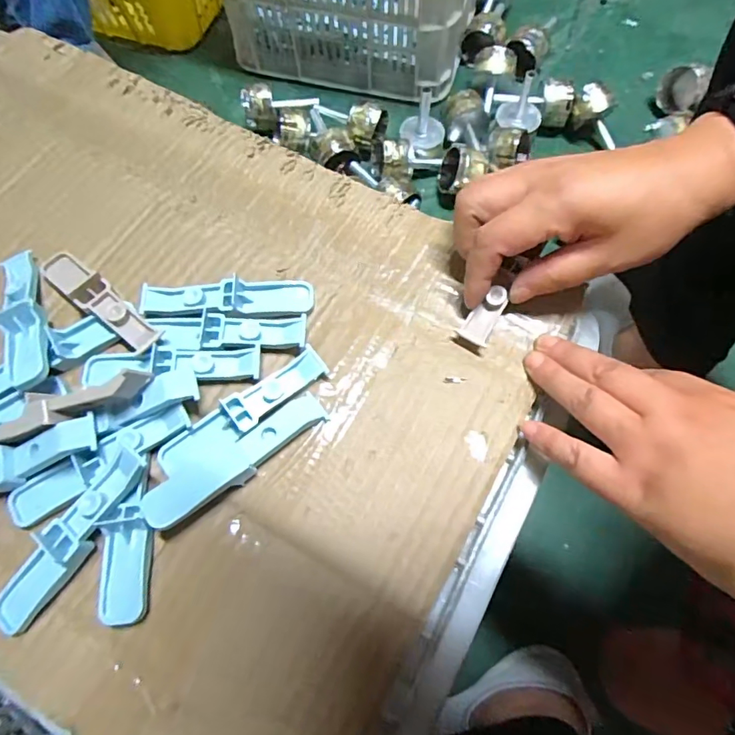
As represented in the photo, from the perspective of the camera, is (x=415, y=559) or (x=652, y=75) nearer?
(x=415, y=559)

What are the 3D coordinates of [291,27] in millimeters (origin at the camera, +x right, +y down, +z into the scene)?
(-113, -502, 716)

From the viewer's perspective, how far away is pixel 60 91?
1.183ft

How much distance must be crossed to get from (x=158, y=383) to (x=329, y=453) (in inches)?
3.81

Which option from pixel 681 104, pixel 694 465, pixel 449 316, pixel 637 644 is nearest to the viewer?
pixel 694 465

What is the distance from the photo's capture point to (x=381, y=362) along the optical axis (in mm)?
279

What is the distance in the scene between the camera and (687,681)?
1.349 feet

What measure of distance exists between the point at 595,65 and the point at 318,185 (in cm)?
70.9

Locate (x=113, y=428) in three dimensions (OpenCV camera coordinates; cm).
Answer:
(-13.1, 3.2, 25.1)

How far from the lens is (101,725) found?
216mm

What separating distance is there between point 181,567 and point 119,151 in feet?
0.930

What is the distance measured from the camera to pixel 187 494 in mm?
239

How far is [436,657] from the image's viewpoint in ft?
0.785

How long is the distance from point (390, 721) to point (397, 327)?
0.654 ft

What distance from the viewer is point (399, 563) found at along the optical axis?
0.241 metres

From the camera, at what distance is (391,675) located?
232 mm

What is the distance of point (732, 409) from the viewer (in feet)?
0.678

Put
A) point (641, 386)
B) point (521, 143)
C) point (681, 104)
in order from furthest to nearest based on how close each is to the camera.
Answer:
1. point (681, 104)
2. point (521, 143)
3. point (641, 386)

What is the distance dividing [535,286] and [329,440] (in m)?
0.143

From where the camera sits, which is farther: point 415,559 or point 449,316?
point 449,316

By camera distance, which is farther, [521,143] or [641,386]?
[521,143]

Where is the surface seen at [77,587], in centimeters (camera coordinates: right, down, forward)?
(-14.4, 10.9, 24.1)

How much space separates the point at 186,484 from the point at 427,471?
12.3 cm
